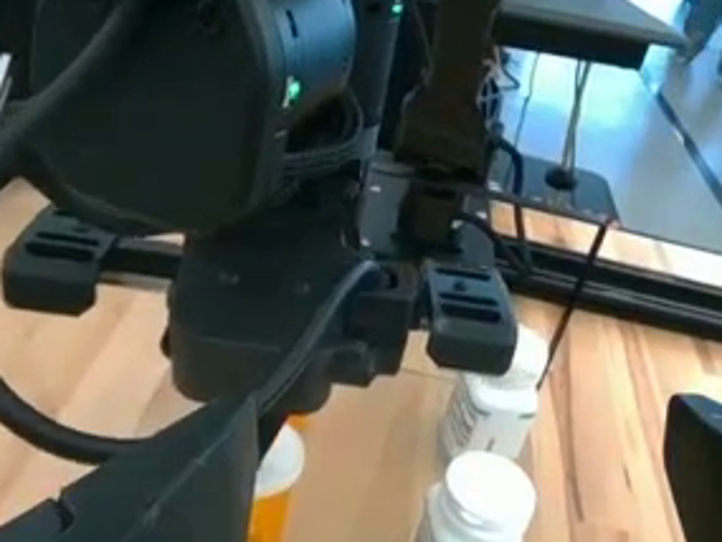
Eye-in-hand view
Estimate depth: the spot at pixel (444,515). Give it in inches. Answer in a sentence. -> The distance between the lens and the spot at pixel (444,515) is 14 in.
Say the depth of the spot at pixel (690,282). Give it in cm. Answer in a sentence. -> From where the picture was taken, the spot at pixel (690,282) is about 81 cm away.
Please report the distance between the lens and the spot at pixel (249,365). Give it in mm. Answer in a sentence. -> The spot at pixel (249,365) lies at roughly 229 mm from the camera.
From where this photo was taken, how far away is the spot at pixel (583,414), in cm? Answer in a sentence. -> From the viewpoint of this photo, the spot at pixel (583,414) is 61 cm away.
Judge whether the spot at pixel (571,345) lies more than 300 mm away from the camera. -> Yep
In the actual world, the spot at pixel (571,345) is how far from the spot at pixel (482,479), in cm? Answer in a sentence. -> The real-world distance between the spot at pixel (571,345) and the spot at pixel (482,479) is approximately 37 cm.
